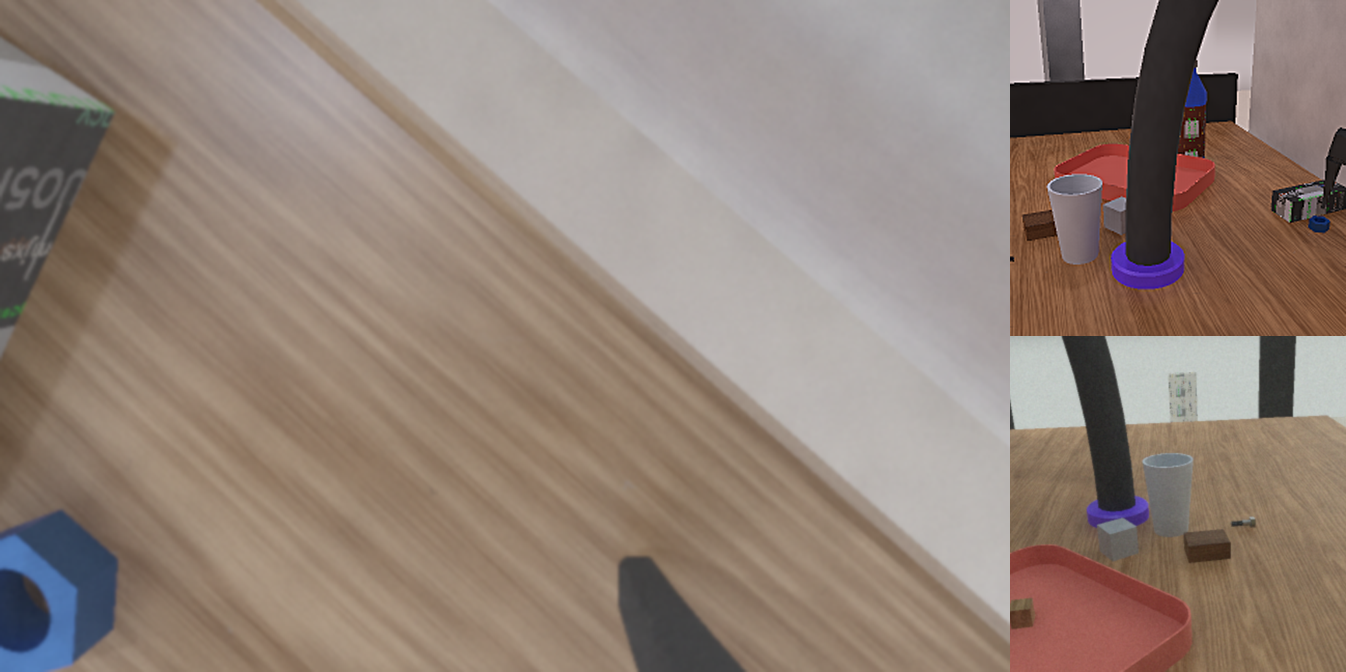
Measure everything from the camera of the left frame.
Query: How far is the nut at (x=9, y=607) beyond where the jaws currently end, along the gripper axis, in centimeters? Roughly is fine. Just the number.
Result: 2
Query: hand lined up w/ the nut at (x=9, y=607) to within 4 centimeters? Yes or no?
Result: no
